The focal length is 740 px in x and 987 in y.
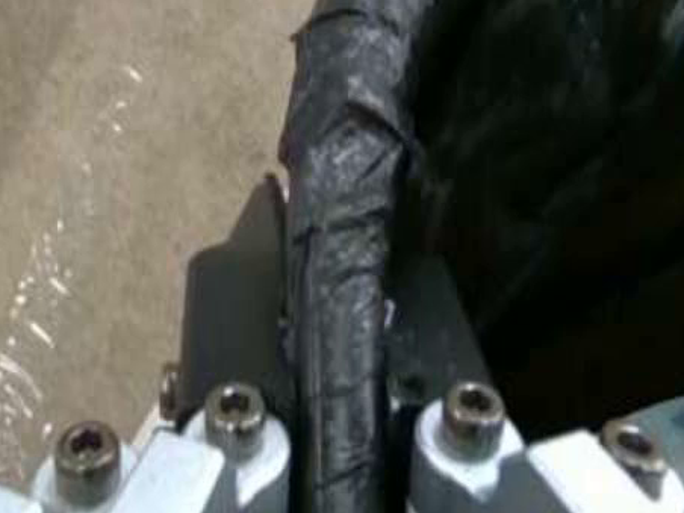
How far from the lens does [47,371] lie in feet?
1.672

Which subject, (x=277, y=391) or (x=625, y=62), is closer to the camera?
(x=277, y=391)

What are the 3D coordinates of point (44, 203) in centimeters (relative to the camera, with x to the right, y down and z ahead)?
(-23.9, -3.2, 56.8)

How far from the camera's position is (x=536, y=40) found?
161mm

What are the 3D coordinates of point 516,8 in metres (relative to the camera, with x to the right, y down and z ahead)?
(0.035, -0.038, 0.155)

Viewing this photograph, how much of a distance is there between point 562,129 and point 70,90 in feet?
1.770

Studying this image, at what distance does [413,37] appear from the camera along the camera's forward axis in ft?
0.367

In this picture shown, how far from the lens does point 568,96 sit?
0.174 metres

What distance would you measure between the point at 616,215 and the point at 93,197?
0.472 meters

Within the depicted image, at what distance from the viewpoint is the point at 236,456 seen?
8.8 centimetres

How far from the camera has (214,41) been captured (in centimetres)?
71.6

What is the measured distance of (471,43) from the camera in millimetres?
154

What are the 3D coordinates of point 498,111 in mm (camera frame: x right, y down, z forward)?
(34, -24, 170)

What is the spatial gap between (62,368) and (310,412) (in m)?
0.469

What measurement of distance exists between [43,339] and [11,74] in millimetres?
202

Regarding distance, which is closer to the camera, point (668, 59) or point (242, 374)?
point (242, 374)

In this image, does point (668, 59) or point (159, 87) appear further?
point (159, 87)

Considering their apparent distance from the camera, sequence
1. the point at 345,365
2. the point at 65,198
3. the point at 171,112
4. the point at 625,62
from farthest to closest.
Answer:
the point at 171,112 → the point at 65,198 → the point at 625,62 → the point at 345,365

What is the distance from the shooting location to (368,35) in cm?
10.6

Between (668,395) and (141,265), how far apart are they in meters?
0.425

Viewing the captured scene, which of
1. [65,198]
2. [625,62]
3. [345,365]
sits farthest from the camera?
[65,198]

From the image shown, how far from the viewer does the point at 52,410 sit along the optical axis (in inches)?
19.62
